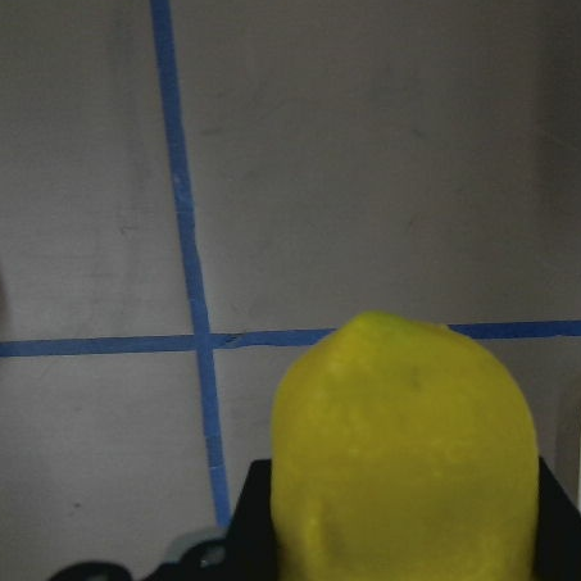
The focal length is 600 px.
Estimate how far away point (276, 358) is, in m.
0.354
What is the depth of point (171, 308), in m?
0.345
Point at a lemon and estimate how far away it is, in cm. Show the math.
Position in the image: (404, 445)
Opposite edges: (273, 446), (535, 446)
Apparent span = 535 − 273 = 262 px
True span ≈ 6.4 cm
Distance from the camera = focal length × true span ÷ apparent span = 600 × 6.4 ÷ 262 = 14.7 cm
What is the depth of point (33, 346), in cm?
35.2
